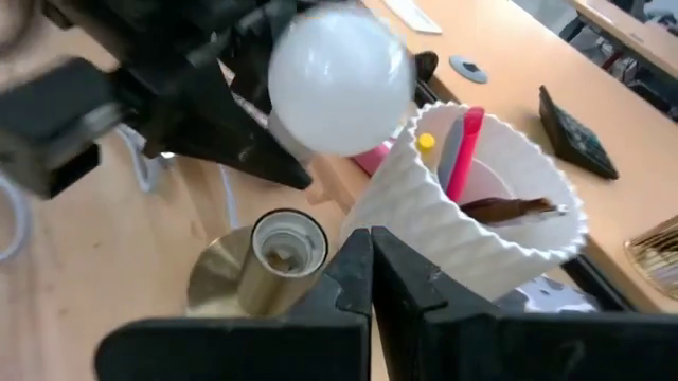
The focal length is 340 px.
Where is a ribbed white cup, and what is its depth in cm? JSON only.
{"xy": [466, 227], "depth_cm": 16.0}
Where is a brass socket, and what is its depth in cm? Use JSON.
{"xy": [278, 254], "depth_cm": 18.0}
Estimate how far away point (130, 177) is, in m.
0.24
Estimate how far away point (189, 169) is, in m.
0.27
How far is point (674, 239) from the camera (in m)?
0.39
